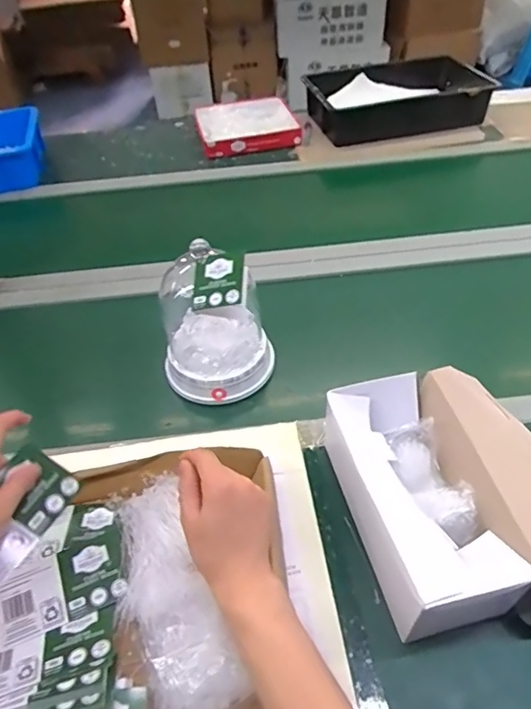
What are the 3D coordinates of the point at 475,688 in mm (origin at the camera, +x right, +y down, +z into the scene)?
(186, 296, 455)

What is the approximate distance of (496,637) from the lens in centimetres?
48.3

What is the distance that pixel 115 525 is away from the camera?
0.55 metres

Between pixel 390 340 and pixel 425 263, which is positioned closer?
pixel 425 263

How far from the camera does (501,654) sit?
47.3cm

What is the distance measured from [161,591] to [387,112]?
1.14 metres

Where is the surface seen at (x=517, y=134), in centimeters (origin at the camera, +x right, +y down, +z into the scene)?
(58.9, -51.5, 120.0)

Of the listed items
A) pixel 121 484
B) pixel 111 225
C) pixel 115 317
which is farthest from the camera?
pixel 111 225

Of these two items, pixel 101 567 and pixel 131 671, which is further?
pixel 101 567

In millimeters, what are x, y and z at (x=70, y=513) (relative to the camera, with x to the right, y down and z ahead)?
(-217, 176, 570)

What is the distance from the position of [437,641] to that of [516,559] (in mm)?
106

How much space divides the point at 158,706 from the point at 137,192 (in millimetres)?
997

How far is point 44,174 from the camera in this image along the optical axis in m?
1.14

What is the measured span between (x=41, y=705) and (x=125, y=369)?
0.57 m

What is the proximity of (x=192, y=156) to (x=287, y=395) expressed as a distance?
663 mm

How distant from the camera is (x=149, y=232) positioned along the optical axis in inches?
47.44

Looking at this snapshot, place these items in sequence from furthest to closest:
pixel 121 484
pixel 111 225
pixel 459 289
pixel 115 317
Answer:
pixel 111 225
pixel 459 289
pixel 115 317
pixel 121 484

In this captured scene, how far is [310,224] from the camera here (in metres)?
1.34

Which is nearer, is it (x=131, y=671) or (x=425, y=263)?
(x=131, y=671)

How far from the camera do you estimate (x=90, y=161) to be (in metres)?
1.17

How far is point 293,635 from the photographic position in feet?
1.36

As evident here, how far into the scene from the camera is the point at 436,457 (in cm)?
54.6

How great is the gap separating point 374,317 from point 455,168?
50.7 cm
